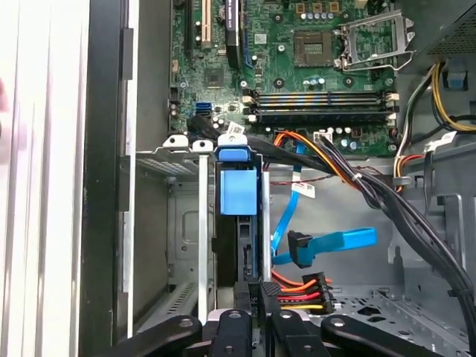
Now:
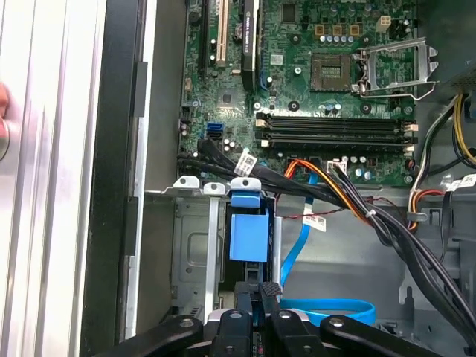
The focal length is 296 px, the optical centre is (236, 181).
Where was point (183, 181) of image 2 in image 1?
[172, 141]
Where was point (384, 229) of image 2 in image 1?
[370, 191]
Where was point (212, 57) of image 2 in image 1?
[197, 38]
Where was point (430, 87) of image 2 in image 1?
[408, 57]
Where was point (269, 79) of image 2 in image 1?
[254, 57]
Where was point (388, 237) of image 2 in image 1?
[375, 199]
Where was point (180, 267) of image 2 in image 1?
[175, 245]
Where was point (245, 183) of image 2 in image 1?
[232, 138]
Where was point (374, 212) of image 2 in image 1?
[360, 175]
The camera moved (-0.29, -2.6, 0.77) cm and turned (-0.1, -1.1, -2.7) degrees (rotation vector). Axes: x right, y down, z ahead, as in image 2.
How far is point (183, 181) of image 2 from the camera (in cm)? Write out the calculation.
Match in image 1: (172, 141)
Lens distortion: small
With the camera's turn undone = (172, 141) rotated by (0.1, 1.1, 2.7) degrees = (180, 138)
Disparity in y = 138 - 181 = -43 px
Pixels from centre = 138 - 181 = -43 px
Depth = (focal length * move down - pixels from centre * move ahead) / disparity = (296 * (-2.6) - (-43) * 0.77) / (-43) = (-769.6 - (-33.11)) / (-43) = -736.49 / (-43) = 17.1 cm
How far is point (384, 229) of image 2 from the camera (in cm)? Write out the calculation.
Match in image 1: (370, 191)
Lens distortion: small
With the camera's turn undone = (370, 191) rotated by (0.1, 1.1, 2.7) degrees = (376, 197)
Disparity in y = 197 - 229 = -32 px
Pixels from centre = 197 - 181 = 16 px
Depth = (focal length * move down - pixels from centre * move ahead) / disparity = (296 * (-2.6) - 16 * 0.77) / (-32) = (-769.6 - 12.32) / (-32) = -781.92 / (-32) = 24.4 cm
